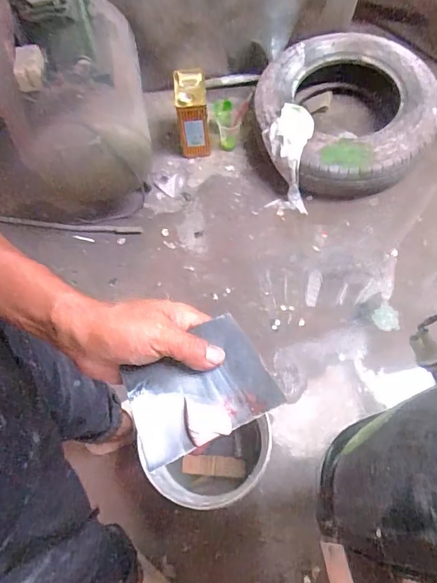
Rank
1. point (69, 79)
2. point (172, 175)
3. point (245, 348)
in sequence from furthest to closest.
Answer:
point (172, 175)
point (69, 79)
point (245, 348)

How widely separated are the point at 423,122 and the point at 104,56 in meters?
1.044

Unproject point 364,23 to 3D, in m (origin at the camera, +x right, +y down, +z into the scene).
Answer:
(0.622, -1.141, 1.923)

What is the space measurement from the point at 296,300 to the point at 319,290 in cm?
13.7

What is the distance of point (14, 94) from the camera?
109.6cm

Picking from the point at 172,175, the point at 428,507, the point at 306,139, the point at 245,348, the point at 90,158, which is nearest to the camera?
the point at 428,507

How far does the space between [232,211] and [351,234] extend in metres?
0.416

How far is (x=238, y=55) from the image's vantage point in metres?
1.694

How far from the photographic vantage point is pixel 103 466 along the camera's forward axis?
4.064 feet

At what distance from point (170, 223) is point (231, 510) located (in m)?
0.914

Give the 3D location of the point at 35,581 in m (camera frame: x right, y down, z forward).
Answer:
(-0.266, 0.419, 0.645)

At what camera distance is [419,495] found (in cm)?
30.1

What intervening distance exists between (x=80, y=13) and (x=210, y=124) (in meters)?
0.684

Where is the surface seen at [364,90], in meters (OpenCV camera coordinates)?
(0.542, -0.752, 1.686)

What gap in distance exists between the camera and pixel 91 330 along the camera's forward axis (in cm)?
33.8

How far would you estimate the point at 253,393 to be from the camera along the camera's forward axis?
0.376 meters

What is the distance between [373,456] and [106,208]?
1338 mm

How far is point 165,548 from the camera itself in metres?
1.183

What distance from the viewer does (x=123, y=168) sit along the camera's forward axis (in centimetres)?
133.1

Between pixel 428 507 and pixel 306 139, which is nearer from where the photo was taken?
pixel 428 507

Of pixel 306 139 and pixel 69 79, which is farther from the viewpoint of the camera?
pixel 306 139

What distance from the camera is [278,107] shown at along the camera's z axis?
1537 mm

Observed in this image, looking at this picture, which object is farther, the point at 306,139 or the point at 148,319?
the point at 306,139
